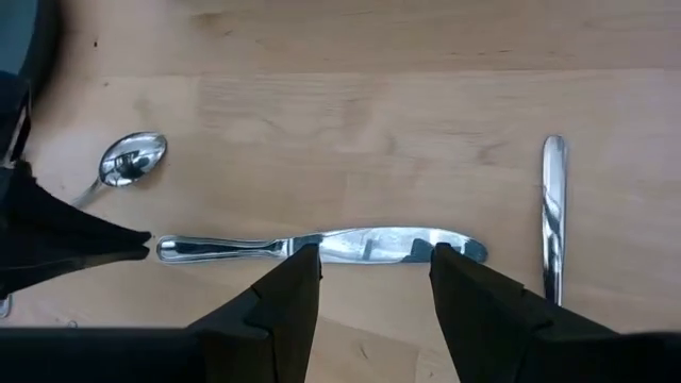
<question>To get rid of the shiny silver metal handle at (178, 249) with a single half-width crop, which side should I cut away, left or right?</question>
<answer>Left.</answer>
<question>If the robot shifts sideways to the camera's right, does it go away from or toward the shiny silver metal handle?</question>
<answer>Away from.</answer>
